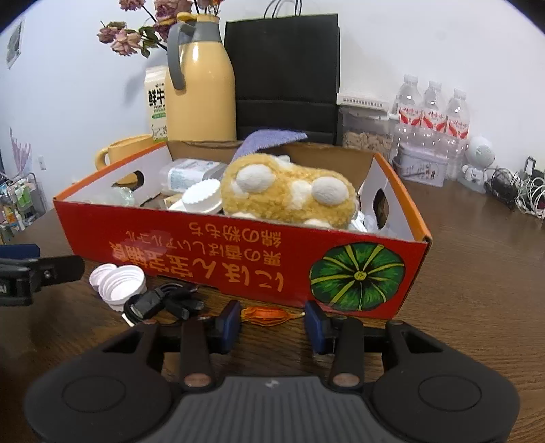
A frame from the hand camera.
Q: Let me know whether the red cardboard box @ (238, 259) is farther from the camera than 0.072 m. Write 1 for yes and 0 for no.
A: 1
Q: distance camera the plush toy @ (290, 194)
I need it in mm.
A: 167 mm
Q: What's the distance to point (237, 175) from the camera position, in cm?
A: 16.4 cm
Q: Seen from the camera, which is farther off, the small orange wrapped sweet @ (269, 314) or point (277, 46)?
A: Point (277, 46)
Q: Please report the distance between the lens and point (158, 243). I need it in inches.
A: 6.7 in
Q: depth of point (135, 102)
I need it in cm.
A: 66.0 cm
